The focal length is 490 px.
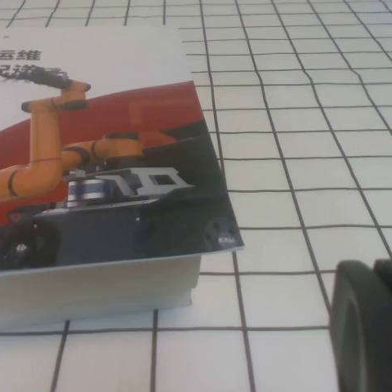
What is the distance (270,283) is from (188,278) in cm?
6.4

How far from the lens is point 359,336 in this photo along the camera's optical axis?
0.318 feet

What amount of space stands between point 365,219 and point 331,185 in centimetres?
3.9

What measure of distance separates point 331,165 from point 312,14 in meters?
0.333

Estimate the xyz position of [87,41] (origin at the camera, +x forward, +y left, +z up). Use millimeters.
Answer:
(415, 91, 130)

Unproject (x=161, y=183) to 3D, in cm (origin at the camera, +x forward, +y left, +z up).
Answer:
(26.6, 1.8, 0.6)

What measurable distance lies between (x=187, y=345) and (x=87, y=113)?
0.163 metres

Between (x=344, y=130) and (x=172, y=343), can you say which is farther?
(x=344, y=130)

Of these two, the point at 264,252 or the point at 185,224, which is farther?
the point at 264,252

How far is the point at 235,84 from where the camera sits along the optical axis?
0.490m

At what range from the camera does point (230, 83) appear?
491 mm

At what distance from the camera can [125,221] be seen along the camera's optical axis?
0.791ft

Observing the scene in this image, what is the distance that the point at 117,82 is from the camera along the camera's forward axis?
1.187 feet

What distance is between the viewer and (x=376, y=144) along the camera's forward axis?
40.8 cm

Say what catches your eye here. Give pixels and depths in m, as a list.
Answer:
- book [65, 163]: 0.280 m
- grid cloth [318, 180]: 0.370 m

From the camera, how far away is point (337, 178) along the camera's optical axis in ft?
1.220

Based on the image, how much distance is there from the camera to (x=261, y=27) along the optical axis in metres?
0.608

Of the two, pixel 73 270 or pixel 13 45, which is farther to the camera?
pixel 13 45
